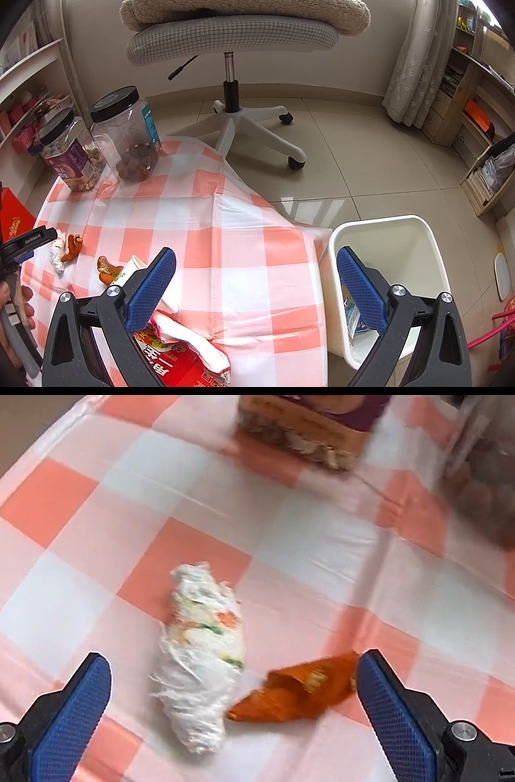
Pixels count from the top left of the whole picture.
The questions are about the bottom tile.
Determine whether the crumpled tissue at (x=198, y=653) is wider than 9 cm. True or false?

False.

Camera distance of the crumpled tissue at (x=198, y=653)? Answer in cm. Roughly is fine.

15

